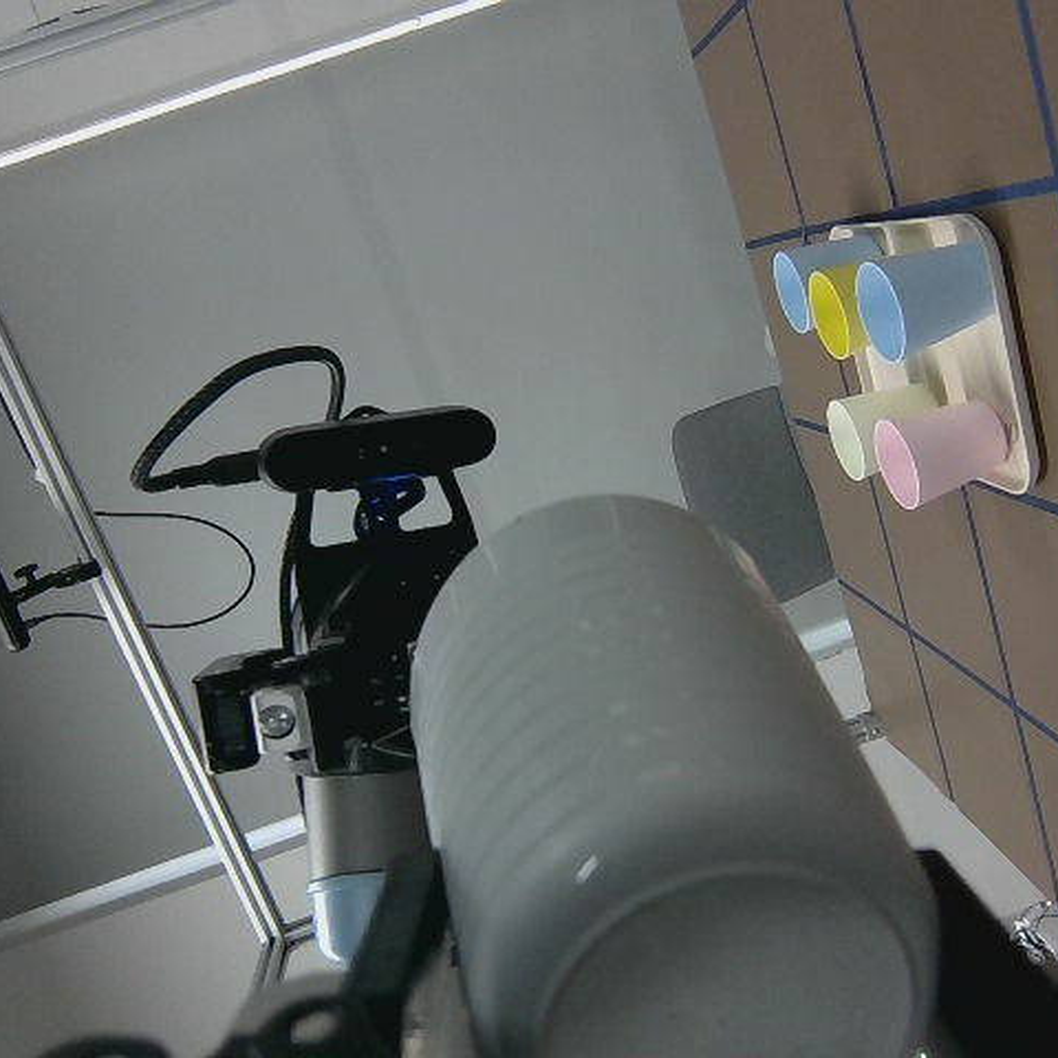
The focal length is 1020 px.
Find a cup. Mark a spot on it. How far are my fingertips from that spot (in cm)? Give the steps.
Where the fingertips would meet: at (670, 905), depth ≈ 16.0 cm
Cup: at (937, 450), depth ≈ 79.2 cm
Forward = object depth - fingertip depth = 79.2 - 16.0 = 63.2 cm
Right of the fingertips ≈ 25.1 cm
Down from the fingertips ≈ -11.6 cm
Total distance = sqrt(forward^2 + right^2 + down^2) = sqrt(63.2^2 + 25.1^2 + (-11.6)^2) = 69.0 cm
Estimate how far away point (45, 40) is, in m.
1.158
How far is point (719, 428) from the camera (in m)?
2.048
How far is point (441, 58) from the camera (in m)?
2.103
